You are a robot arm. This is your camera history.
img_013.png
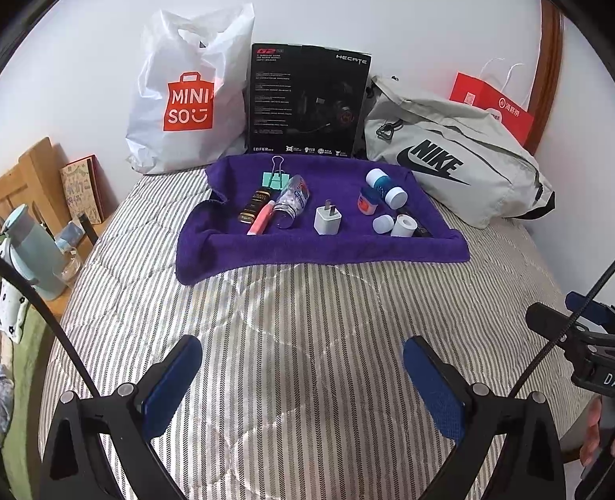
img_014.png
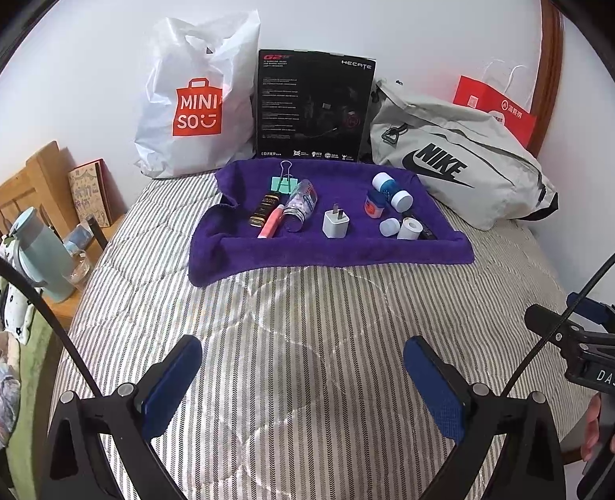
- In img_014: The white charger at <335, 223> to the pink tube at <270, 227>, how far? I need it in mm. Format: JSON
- {"result_mm": 82}
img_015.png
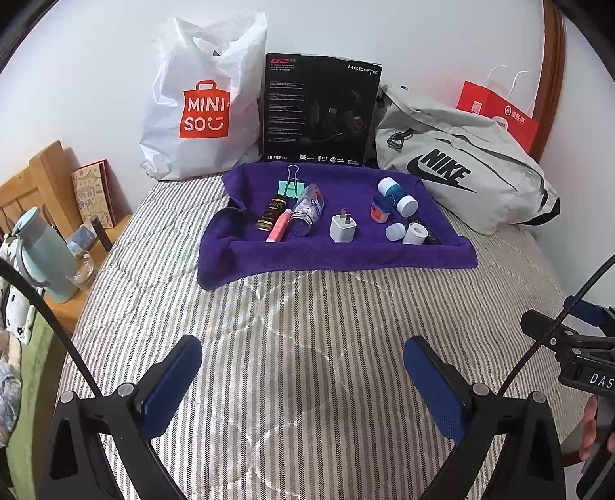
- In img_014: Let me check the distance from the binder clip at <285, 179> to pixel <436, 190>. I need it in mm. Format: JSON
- {"result_mm": 281}
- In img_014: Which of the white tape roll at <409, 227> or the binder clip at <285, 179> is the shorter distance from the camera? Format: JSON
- {"result": "white tape roll"}
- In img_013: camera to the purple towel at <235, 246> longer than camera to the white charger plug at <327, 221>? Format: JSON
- {"result": false}
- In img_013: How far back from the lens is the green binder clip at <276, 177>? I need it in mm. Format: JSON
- {"result_mm": 366}
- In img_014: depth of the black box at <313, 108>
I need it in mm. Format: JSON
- {"result_mm": 402}
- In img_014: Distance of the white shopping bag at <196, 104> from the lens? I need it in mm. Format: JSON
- {"result_mm": 314}
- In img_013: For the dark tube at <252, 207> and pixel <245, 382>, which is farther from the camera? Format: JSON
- {"result": "dark tube at <252, 207>"}
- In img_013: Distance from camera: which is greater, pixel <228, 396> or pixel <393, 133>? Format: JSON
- {"result": "pixel <393, 133>"}
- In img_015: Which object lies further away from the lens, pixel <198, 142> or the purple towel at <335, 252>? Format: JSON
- {"result": "pixel <198, 142>"}
